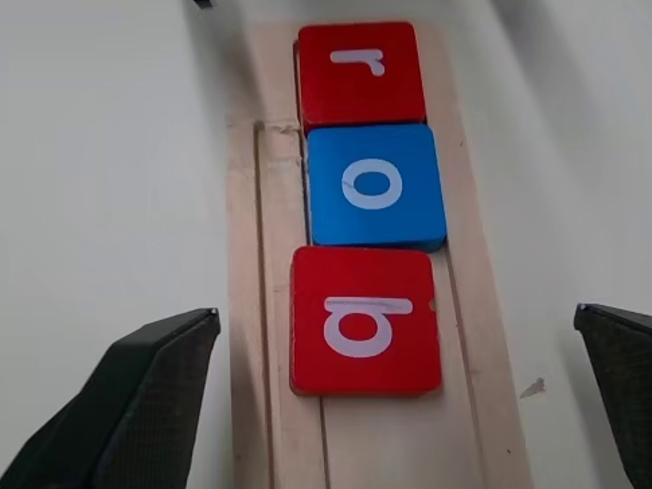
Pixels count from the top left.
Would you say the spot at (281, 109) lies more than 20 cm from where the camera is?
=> No
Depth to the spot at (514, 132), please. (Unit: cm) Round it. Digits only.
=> 14
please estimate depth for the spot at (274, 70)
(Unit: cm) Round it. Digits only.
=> 13
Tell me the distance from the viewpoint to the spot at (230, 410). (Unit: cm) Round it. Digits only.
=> 11
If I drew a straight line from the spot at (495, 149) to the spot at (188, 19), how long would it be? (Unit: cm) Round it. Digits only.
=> 9
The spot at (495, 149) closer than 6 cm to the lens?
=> No
